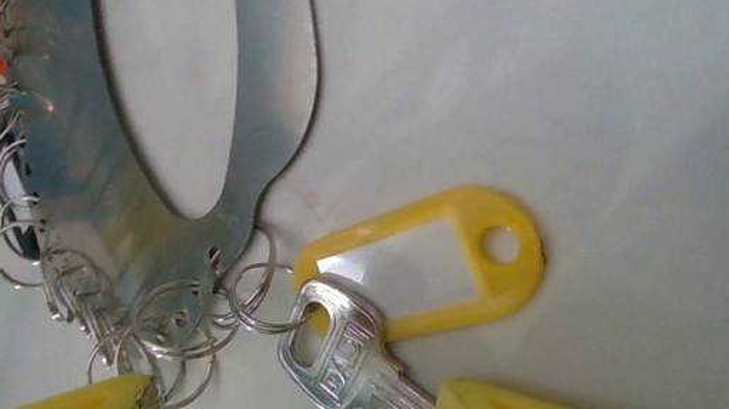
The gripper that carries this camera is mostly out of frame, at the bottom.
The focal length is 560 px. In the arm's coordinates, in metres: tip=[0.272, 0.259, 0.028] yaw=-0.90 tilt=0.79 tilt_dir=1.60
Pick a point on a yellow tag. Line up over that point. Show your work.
Yellow tag: at (473, 209)
Going straight down, the gripper lands at: (351, 379)
Gap right in the picture ≈ 0.023 m
Gap up in the picture ≈ 0.033 m
Picture right, in the arm's axes = (cos(yaw), sin(yaw)) = (cos(-0.90), sin(-0.90)) = (0.622, -0.783)
Picture up, in the arm's axes = (-sin(yaw), cos(yaw)) = (0.783, 0.622)
Move = gap right × picture right + gap up × picture up = 0.023 × (0.622, -0.783) + 0.033 × (0.783, 0.622) = (0.040, 0.003) m
Goal = tip + move = (0.272, 0.259) + (0.040, 0.003) = (0.312, 0.262) m
Distance to move = √(0.040² + 0.003²) = 0.040 m
Already lined up (within 0.02 m)? 0.040 ≥ 0.02, so no
